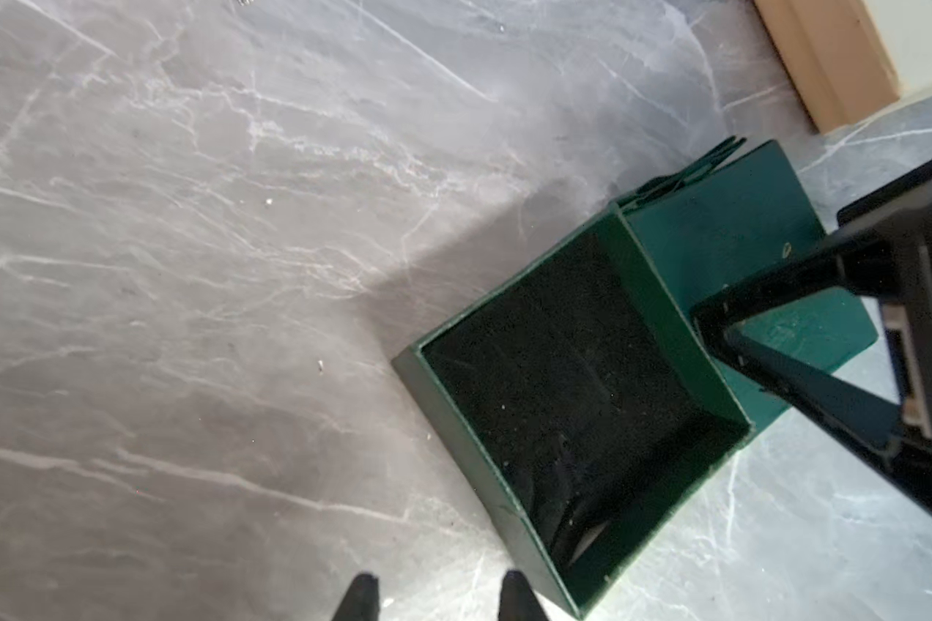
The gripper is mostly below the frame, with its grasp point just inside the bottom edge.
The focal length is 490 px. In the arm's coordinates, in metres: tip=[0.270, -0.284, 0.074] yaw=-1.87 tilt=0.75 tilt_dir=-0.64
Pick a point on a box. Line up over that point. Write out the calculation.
Box: at (875, 9)
Where the gripper would land: (385, 540)
Offset right in the picture ≈ 0.192 m
Offset up in the picture ≈ 0.188 m
Picture right, in the arm's axes = (cos(yaw), sin(yaw)) = (cos(-1.87), sin(-1.87)) = (-0.295, -0.956)
Picture up, in the arm's axes = (-sin(yaw), cos(yaw)) = (0.956, -0.295)
Move = offset right * picture right + offset up * picture up = 0.192 * (-0.295, -0.956) + 0.188 * (0.956, -0.295) = (0.123, -0.239) m
Target = tip + move = (0.270, -0.284) + (0.123, -0.239) = (0.393, -0.523) m
Distance to move = sqrt(0.123^2 + (-0.239)^2) = 0.269 m
Lined up already (within 0.02 m)? 0.269 >= 0.02, so no
